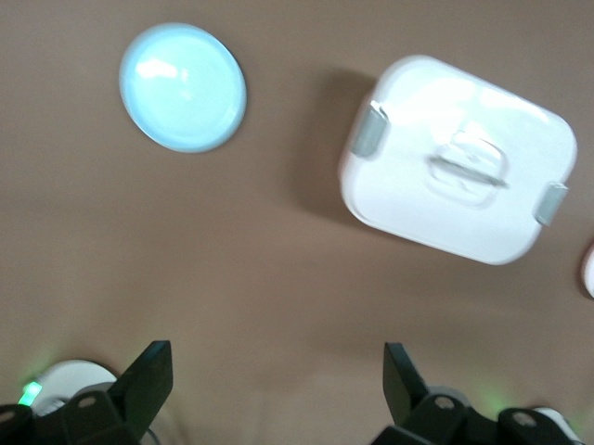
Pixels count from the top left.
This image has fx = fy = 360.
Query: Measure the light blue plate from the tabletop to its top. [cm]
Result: 1.7 centimetres
